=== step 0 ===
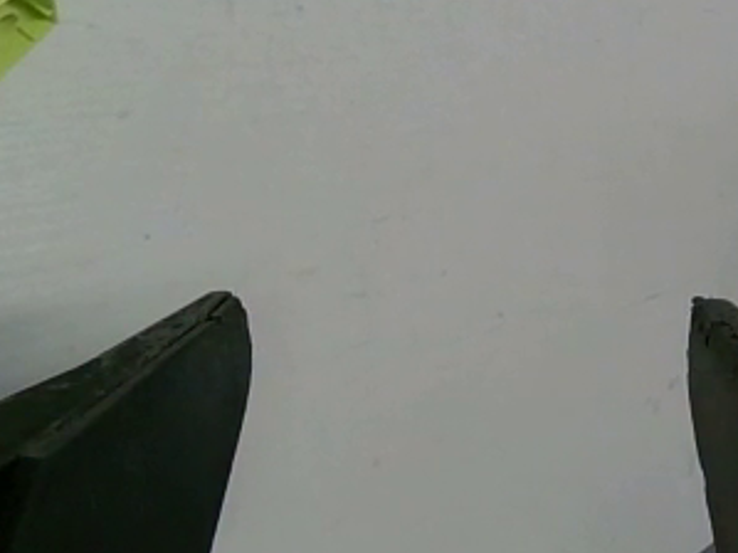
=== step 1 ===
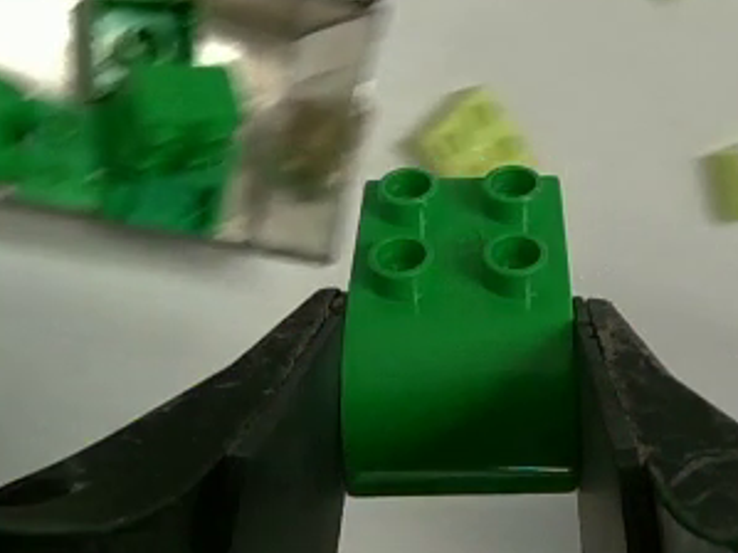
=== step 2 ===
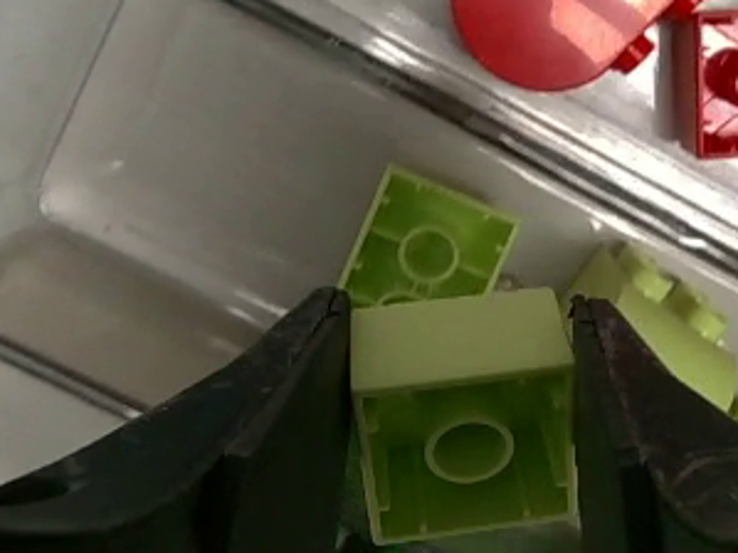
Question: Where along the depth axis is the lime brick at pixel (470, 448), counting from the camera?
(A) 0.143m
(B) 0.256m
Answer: A

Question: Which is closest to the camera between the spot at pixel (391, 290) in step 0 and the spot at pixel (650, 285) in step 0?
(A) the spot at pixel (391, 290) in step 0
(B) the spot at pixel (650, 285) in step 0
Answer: A

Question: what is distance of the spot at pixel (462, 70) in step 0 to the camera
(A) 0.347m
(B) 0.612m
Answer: A

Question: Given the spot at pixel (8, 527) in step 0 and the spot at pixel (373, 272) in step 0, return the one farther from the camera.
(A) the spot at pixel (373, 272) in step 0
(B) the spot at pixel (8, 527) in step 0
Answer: A

